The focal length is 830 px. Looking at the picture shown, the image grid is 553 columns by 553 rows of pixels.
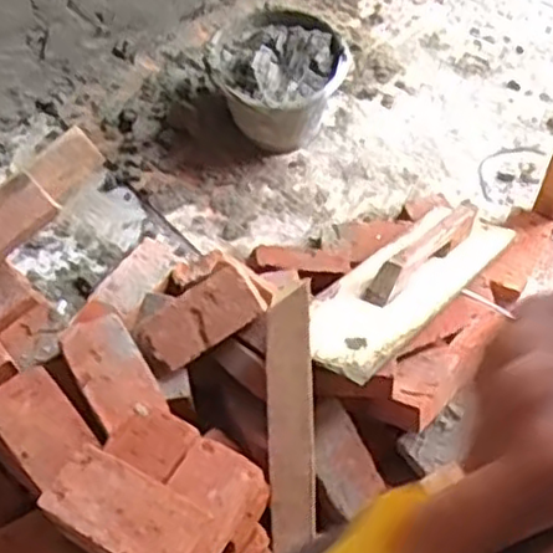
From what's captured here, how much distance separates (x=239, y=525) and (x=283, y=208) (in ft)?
2.30

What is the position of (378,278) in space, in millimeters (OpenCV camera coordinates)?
(141, 4, 1149)

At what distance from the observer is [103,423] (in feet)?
3.13

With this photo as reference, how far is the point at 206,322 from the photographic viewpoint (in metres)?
1.10

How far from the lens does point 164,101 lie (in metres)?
1.50

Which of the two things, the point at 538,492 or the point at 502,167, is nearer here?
the point at 538,492

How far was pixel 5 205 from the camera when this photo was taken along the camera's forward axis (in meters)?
0.97

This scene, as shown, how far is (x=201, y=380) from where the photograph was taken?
1182 millimetres

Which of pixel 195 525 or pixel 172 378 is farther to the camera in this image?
pixel 172 378

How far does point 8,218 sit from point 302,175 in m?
0.63

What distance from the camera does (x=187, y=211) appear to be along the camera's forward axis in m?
1.45

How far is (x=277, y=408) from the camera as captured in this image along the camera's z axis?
40.77 inches

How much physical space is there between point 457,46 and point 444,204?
393mm

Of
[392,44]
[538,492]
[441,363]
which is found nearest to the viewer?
[538,492]

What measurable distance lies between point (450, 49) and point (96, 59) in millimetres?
672

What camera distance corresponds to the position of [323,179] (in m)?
1.48

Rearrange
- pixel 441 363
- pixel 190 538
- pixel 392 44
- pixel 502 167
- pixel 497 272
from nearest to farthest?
pixel 190 538, pixel 441 363, pixel 497 272, pixel 502 167, pixel 392 44

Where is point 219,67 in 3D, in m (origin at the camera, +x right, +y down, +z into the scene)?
(-0.094, -0.345, 1.392)

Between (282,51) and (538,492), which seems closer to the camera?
(538,492)

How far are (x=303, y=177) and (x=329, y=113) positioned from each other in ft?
0.52

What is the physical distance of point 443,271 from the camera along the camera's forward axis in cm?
124.7

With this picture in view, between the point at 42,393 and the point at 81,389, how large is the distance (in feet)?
0.14

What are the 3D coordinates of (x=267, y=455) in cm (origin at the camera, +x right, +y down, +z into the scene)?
(-1.1, 22.6, 104.5)
